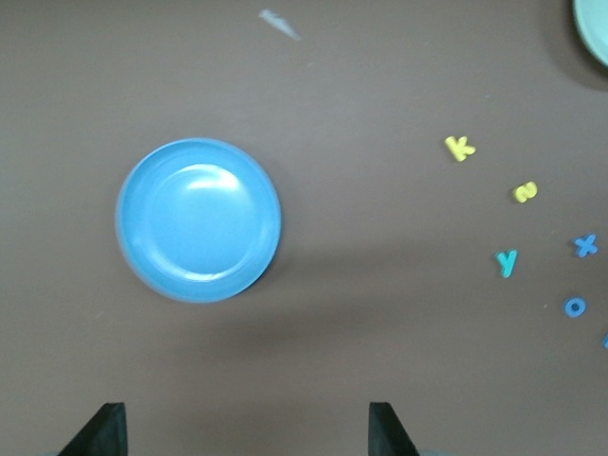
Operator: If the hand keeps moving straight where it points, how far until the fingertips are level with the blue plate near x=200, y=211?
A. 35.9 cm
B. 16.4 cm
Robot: A.
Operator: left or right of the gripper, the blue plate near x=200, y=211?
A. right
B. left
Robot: B.
